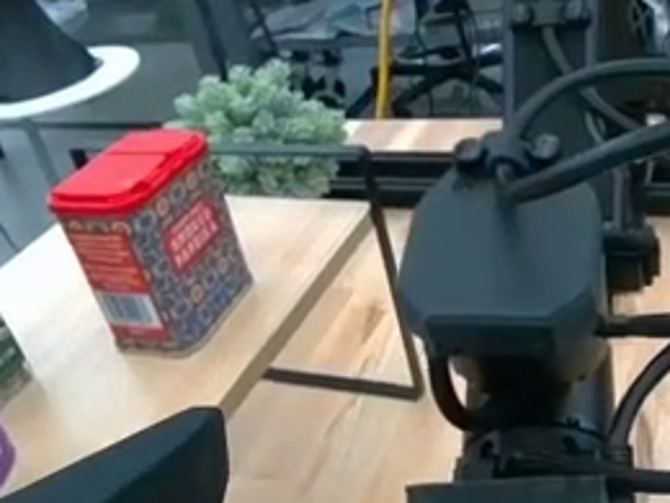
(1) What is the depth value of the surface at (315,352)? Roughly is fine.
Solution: It's 61 cm away.
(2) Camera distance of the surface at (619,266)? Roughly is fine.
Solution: The depth is 30 cm.
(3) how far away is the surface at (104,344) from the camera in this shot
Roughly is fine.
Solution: Close to 41 cm.
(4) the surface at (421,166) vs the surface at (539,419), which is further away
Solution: The surface at (421,166) is further away.
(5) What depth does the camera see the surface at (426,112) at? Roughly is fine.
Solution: 270 cm.
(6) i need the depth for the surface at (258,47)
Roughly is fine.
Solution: Roughly 276 cm from the viewpoint.
